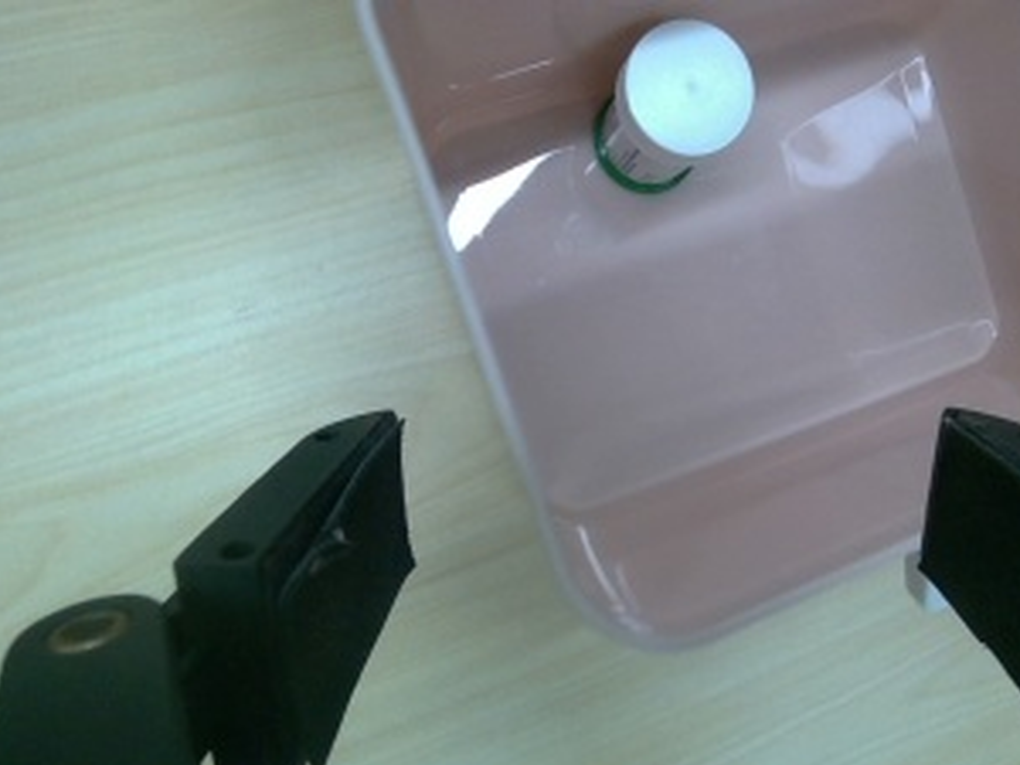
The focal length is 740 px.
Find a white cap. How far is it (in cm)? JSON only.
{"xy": [688, 83], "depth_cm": 21.5}
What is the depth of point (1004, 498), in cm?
8.4
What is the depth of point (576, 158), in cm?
26.5
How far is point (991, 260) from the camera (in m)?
0.295
